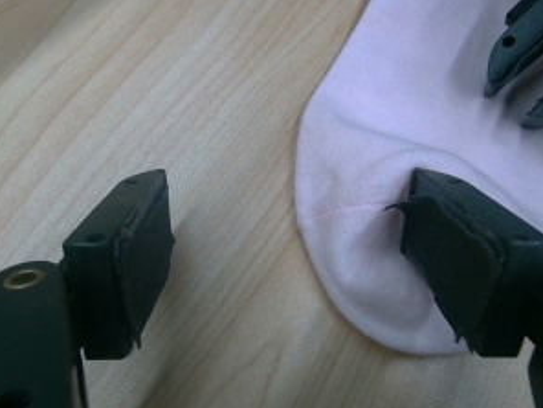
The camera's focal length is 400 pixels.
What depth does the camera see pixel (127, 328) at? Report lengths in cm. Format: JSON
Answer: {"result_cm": 6.7}
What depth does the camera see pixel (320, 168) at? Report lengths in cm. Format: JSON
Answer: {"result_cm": 10.2}
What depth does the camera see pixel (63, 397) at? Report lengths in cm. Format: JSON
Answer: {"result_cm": 4.5}
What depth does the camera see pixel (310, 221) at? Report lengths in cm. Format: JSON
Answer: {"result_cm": 10.7}
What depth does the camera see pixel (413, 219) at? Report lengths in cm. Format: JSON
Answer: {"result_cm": 8.7}
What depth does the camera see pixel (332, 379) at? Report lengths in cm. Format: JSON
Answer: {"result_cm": 9.5}
